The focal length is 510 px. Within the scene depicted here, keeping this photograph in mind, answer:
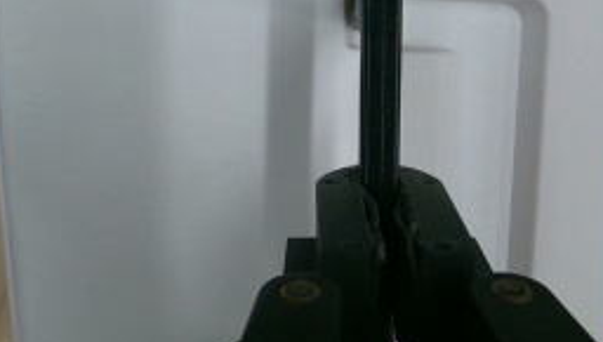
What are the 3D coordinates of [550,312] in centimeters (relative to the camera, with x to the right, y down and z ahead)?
(3.3, 1.9, 6.5)

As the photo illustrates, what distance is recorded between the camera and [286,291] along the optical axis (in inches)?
2.86

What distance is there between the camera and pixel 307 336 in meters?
0.063

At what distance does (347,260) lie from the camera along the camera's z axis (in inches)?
3.06

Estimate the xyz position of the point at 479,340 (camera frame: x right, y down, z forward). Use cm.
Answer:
(2.4, 2.3, 6.7)

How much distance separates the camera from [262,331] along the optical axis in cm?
6.4

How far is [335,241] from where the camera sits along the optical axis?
80 mm

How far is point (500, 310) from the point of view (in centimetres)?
6.7

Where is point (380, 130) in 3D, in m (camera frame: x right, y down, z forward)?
(0.016, -0.008, 0.100)

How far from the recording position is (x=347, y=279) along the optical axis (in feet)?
0.255

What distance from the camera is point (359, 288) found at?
0.254 feet

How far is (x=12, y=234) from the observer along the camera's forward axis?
26.9 centimetres
